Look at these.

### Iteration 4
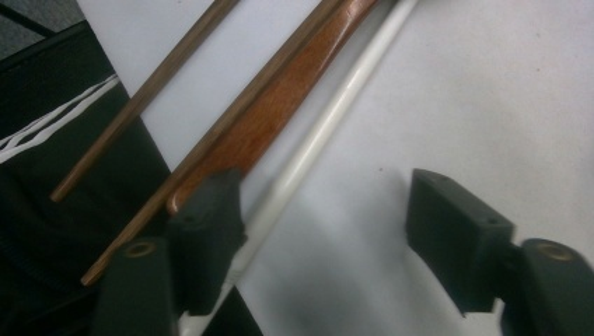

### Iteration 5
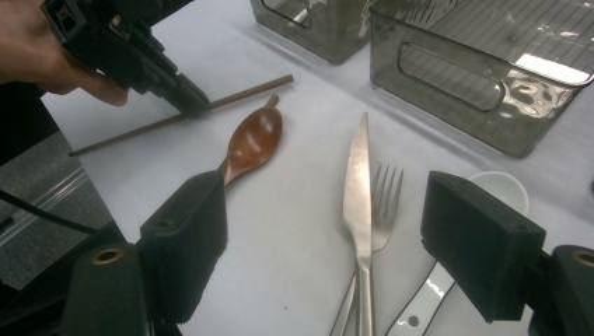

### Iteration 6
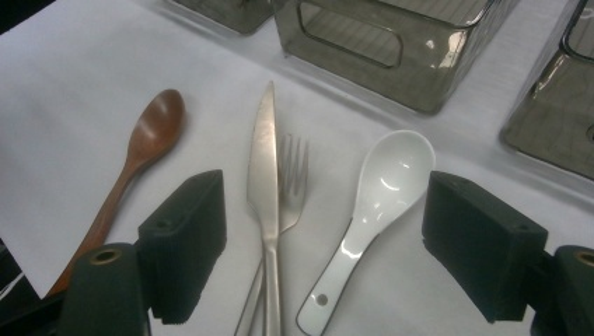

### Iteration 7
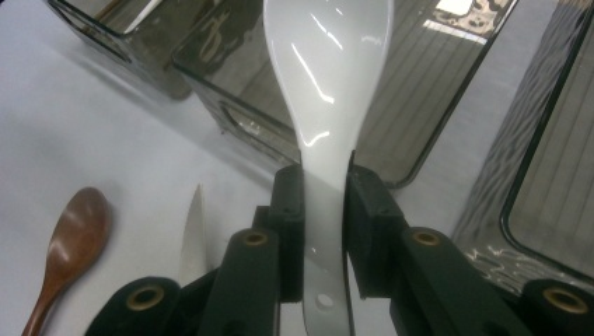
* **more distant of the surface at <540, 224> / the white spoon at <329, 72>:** surface at <540, 224>
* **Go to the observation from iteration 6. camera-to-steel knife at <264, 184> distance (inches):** 7.9
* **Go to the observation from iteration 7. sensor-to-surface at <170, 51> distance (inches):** 8.8
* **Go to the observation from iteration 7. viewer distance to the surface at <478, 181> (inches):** 7.8
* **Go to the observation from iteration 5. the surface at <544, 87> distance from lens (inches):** 7.1
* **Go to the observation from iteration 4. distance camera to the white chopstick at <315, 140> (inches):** 4.4
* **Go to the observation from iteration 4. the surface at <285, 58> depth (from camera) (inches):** 4.3
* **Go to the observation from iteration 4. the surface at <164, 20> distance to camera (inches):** 4.7
